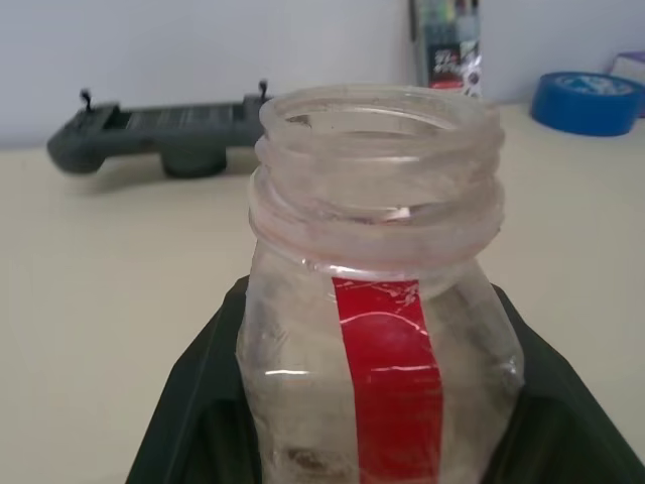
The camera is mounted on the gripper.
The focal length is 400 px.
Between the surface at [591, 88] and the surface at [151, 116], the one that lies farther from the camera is the surface at [591, 88].
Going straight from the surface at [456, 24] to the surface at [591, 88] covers 19.4 centimeters.
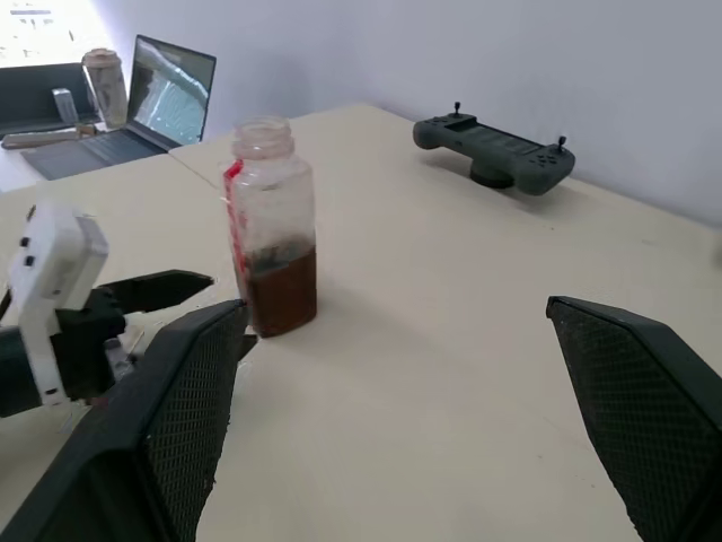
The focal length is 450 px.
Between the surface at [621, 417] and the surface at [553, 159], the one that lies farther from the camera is the surface at [553, 159].
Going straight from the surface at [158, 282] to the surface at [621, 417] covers 28.8 centimeters.
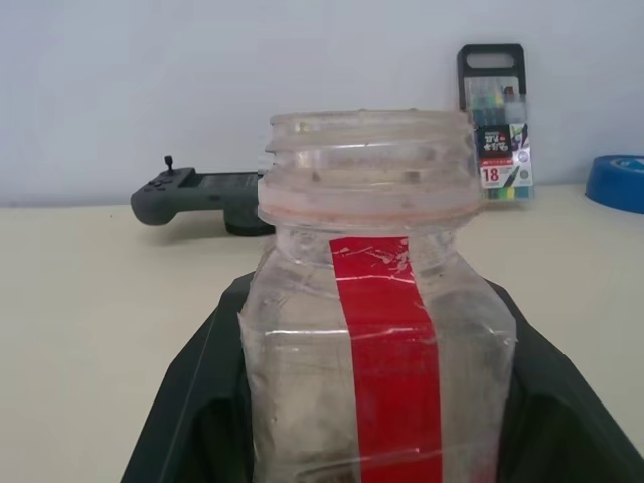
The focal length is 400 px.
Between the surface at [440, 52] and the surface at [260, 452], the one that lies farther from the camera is the surface at [440, 52].
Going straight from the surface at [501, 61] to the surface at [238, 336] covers 52.6 centimeters.
